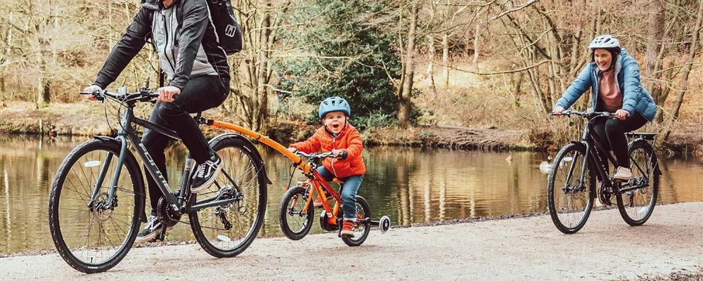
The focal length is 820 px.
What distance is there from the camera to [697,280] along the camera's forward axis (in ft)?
16.6

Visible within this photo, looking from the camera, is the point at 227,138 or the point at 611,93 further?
the point at 611,93

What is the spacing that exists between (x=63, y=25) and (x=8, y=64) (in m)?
3.77

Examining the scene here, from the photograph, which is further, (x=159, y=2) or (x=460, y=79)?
(x=460, y=79)

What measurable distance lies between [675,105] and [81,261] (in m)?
21.8

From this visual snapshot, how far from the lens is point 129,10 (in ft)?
80.5

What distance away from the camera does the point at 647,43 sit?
21.5 meters

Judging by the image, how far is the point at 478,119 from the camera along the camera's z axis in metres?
30.2

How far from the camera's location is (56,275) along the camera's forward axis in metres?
4.70

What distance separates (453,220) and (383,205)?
3.37 m

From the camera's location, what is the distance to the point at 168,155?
21.8m

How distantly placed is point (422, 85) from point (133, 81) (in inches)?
592

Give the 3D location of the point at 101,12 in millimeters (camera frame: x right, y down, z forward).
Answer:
(-8024, -4097, 26250)

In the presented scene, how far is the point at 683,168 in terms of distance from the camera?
1905cm

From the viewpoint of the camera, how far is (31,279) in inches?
181

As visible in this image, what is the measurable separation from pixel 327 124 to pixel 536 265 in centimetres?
188

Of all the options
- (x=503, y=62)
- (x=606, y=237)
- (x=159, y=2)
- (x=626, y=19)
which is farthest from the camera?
(x=503, y=62)

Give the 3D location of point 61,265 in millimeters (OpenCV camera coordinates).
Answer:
(-1785, 768, 5031)

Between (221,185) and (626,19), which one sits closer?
(221,185)

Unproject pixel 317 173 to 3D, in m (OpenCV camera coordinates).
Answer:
(-0.25, 0.25, 6.11)

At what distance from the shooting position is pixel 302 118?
29.4 m

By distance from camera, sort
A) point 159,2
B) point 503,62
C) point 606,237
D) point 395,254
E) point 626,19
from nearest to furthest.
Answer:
point 159,2, point 395,254, point 606,237, point 626,19, point 503,62

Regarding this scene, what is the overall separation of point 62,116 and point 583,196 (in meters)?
26.5
